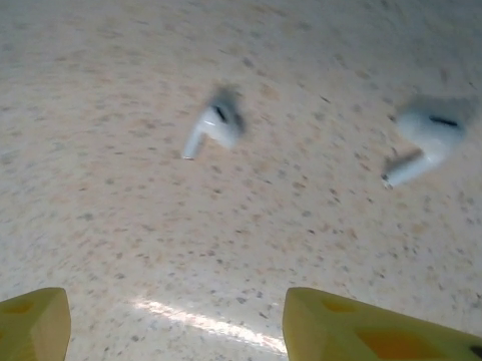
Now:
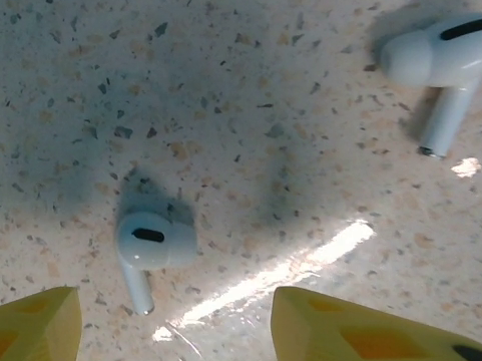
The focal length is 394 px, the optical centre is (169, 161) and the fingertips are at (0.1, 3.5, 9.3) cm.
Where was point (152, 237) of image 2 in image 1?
[222, 116]
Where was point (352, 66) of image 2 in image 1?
[383, 110]
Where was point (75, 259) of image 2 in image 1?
[174, 109]
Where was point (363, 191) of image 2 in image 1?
[340, 182]
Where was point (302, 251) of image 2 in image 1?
[285, 191]
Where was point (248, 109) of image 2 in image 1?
[315, 95]
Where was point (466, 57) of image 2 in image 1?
[435, 135]
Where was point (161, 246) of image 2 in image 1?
[223, 125]
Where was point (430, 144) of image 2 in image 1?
[389, 175]
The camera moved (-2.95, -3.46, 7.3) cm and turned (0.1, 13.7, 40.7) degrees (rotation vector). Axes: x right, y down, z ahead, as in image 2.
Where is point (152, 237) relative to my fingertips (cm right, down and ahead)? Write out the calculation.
Match in image 1: (222, 116)
Lens distortion: small
With the camera's turn undone = (222, 116) rotated by (-0.1, -13.7, -40.7) degrees = (93, 125)
Shift in y = 125 - 237 = -112 px
Pixels from centre = 125 - 161 = -36 px
Depth = (focal length × move down - pixels from centre × move ahead) / shift = (394 × (-3.46) - (-36) × 7.3) / (-112) = (-1363.24 - (-262.8)) / (-112) = -1100.44 / (-112) = 9.8 cm
Right of the camera = (x - centre x) × depth / focal length = (152 - 169) × 9.8 / 394 = -0.4 cm
Down from the camera = (y - centre y) × depth / focal length = (237 - 161) × 9.8 / 394 = 1.9 cm
From the fingertips = (right, down, depth) - fingertips = (-0.4, 1.9, 9.8) - (0.1, 3.5, 9.3) = (-0.5, -1.6, 0.5) cm
Between the fingers? maybe
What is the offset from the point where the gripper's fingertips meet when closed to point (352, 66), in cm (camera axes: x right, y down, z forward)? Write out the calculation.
Match in image 1: (383, 110)
Lens distortion: small
With the camera's turn undone = (383, 110) rotated by (-0.1, -13.7, -40.7) degrees = (204, 27)
Shift in x = 204 - 352 = -148 px
Pixels from centre = 204 - 169 = 35 px
Depth = (focal length × move right - pixels from centre × move ahead) / shift = (394 × (-2.95) - 35 × 7.3) / (-148) = (-1162.3 - 255.5) / (-148) = -1417.8 / (-148) = 9.6 cm
Right of the camera = (x - centre x) × depth / focal length = (352 - 169) × 9.6 / 394 = 4.5 cm
Down from the camera = (y - centre y) × depth / focal length = (66 - 161) × 9.6 / 394 = -2.3 cm
From the fingertips = (right, down, depth) - fingertips = (4.5, -2.3, 9.6) - (0.1, 3.5, 9.3) = (4.4, -5.8, 0.3) cm
Between the fingers? no
